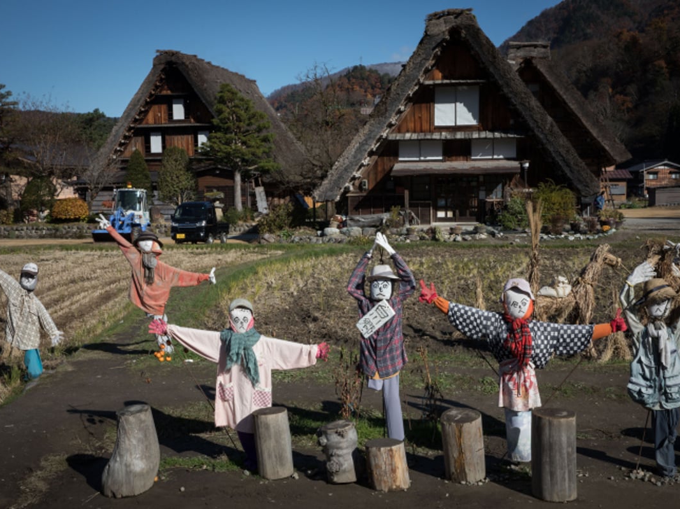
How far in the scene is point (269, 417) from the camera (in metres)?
5.50

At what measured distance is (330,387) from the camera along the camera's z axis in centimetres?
807

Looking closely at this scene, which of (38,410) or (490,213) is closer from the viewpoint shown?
(38,410)

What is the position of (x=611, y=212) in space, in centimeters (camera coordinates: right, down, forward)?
(958, -150, 2430)

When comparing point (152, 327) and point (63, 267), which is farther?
point (63, 267)

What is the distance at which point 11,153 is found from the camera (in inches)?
1276

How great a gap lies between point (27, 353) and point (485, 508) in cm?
617

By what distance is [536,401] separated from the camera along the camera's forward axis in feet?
18.8

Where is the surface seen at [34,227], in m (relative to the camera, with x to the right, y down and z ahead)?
(-12.89, -1.14, 29.13)

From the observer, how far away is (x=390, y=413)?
5901 mm

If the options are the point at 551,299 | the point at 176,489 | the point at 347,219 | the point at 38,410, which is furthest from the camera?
the point at 347,219

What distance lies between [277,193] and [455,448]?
3075 cm

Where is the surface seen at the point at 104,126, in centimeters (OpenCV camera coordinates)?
(-2278, -1244, 6691)

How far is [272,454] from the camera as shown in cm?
550

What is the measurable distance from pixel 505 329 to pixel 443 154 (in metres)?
20.9

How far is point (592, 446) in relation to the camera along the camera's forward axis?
6.14 m

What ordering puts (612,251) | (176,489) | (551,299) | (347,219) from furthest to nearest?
(347,219) > (612,251) > (551,299) > (176,489)

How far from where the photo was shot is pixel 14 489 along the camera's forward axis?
5476 mm

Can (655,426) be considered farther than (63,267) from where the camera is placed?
No

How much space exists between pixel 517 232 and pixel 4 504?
19.1m

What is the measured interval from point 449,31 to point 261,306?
15683mm

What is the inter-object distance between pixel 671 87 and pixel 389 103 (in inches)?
2124

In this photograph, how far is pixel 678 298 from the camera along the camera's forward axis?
6.70 metres
